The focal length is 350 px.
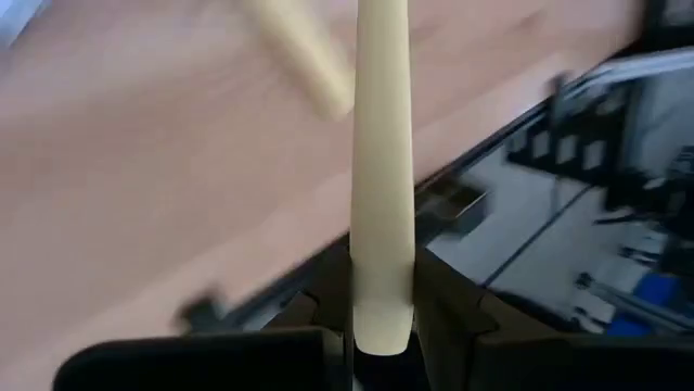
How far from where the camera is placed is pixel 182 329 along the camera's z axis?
0.210 m

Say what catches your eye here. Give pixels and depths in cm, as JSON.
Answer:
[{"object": "cream knife", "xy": [382, 163], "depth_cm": 9.3}, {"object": "table", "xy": [130, 185], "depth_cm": 16.9}]

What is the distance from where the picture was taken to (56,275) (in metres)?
0.163

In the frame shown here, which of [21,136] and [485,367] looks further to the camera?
[21,136]

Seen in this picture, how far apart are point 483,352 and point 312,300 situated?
0.109 feet

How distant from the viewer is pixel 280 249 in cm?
23.5

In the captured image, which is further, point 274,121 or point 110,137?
point 274,121

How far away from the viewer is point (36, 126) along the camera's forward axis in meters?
0.142

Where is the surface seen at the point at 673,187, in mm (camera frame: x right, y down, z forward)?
(507, -19, 543)

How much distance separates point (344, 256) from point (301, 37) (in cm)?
14.8

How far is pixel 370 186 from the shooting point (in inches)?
3.69

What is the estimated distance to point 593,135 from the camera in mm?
565

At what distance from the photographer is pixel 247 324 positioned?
9.33 inches

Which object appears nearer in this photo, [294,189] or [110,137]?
[110,137]

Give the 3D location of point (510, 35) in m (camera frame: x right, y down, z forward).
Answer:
(0.143, -0.146, 0.311)

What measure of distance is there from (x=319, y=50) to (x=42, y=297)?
188 mm

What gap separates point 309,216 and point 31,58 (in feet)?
0.518

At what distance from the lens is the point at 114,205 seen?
168 millimetres
